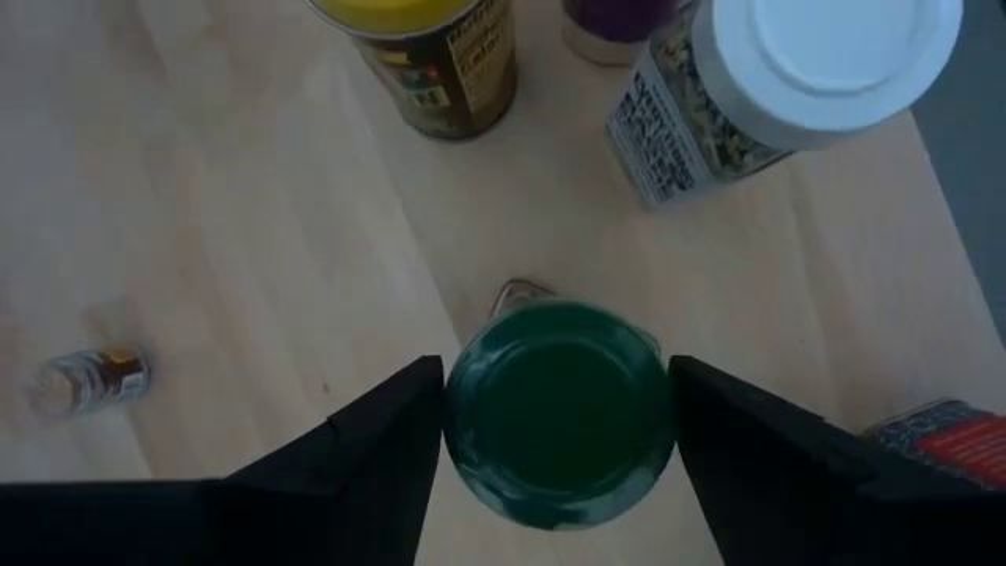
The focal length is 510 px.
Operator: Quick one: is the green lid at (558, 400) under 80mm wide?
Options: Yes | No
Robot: Yes
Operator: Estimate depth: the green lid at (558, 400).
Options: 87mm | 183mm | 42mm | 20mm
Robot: 87mm
